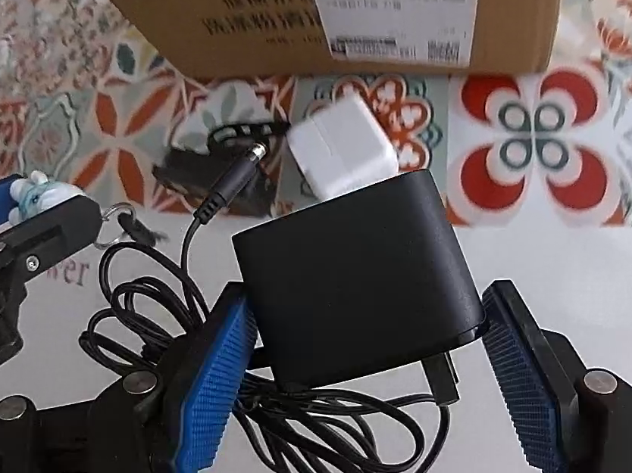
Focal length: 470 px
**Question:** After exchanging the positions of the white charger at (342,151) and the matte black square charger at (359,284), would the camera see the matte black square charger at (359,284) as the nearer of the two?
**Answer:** no

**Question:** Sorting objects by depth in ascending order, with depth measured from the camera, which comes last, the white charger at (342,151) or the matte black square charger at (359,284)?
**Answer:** the white charger

